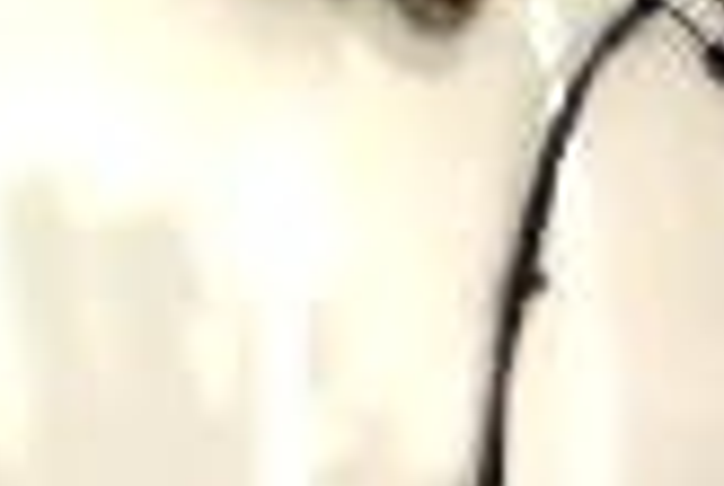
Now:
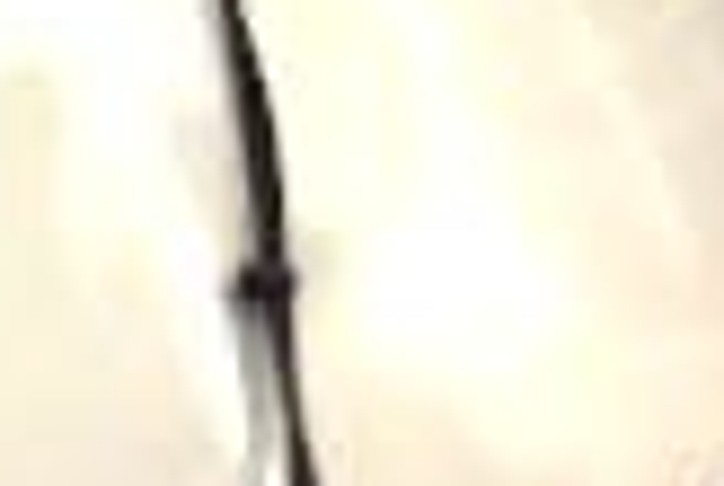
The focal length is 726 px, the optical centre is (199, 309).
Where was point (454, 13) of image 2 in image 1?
[666, 406]
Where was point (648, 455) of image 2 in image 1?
out of view
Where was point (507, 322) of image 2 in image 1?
out of view
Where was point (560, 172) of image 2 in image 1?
out of view
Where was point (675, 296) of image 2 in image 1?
out of view
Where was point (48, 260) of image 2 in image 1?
out of view
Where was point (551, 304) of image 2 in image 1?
out of view
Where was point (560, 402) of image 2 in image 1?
out of view
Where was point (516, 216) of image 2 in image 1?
out of view
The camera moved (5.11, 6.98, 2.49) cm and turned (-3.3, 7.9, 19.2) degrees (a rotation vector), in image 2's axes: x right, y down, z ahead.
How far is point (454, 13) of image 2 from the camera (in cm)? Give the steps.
Same point in image 1: (666, 406)
Lens distortion: too large to triangulate
Depth by eye: about 22.2 cm
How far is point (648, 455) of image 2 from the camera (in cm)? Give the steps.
Same point in image 1: out of view, so can't triangulate
Depth by eye: about 20.5 cm
